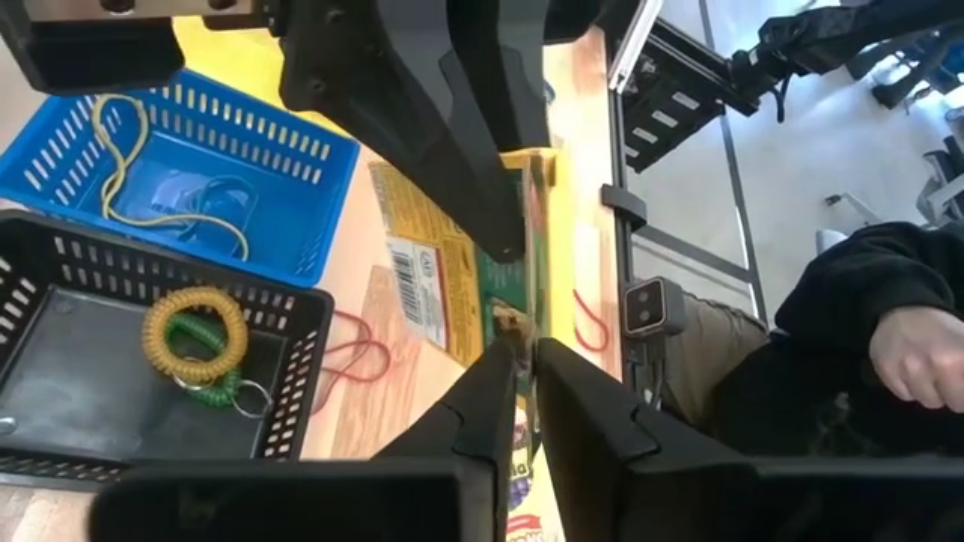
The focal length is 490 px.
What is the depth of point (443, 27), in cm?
11.5
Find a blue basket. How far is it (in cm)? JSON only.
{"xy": [243, 164], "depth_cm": 33.8}
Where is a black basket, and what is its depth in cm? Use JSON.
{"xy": [106, 416], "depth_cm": 24.9}
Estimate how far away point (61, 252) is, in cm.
24.0
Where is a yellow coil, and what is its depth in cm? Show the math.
Location: (202, 295)
Edges: (195, 288), (195, 383)
Apparent span = 383 - 288 = 95 px
Actual span ≈ 5.1 cm
Distance from the camera = focal length × actual span / apparent span = 490 × 5.1 / 95 = 26.3 cm
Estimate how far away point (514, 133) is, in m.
0.13
